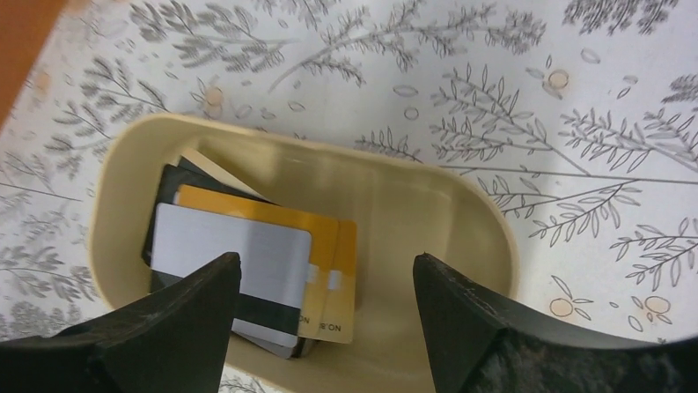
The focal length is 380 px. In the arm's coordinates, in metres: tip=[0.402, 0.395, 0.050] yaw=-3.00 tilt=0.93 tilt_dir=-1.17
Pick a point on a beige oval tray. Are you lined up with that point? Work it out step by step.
Beige oval tray: pixel (444, 220)
Going straight down, the gripper lands at: (339, 258)
Offset right in the picture ≈ 0.044 m
Offset up in the picture ≈ 0.016 m
Picture right, in the arm's axes = (cos(yaw), sin(yaw)) = (cos(-3.00), sin(-3.00)) = (-0.990, -0.141)
Picture up, in the arm's axes = (-sin(yaw), cos(yaw)) = (0.141, -0.990)
Move = offset right × picture right + offset up × picture up = 0.044 × (-0.990, -0.141) + 0.016 × (0.141, -0.990) = (-0.041, -0.022) m
New position = tip + move = (0.402, 0.395) + (-0.041, -0.022) = (0.361, 0.373) m
Length of the move = √((-0.041)² + (-0.022)²) = 0.047 m
Lined up (within 0.02 m)? 0.047 ≥ 0.02, so no
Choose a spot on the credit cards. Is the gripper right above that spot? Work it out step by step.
Credit cards: pixel (251, 269)
Going straight down, the gripper lands at: (339, 258)
Offset right in the picture ≈ -0.042 m
Offset up in the picture ≈ -0.006 m
Picture right, in the arm's axes = (cos(yaw), sin(yaw)) = (cos(-3.00), sin(-3.00)) = (-0.990, -0.141)
Picture up, in the arm's axes = (-sin(yaw), cos(yaw)) = (0.141, -0.990)
Move = offset right × picture right + offset up × picture up = -0.042 × (-0.990, -0.141) + (-0.006) × (0.141, -0.990) = (0.041, 0.012) m
New position = tip + move = (0.402, 0.395) + (0.041, 0.012) = (0.443, 0.407) m
Length of the move = √(0.041² + 0.012²) = 0.043 m
Lined up (within 0.02 m)? 0.043 ≥ 0.02, so no
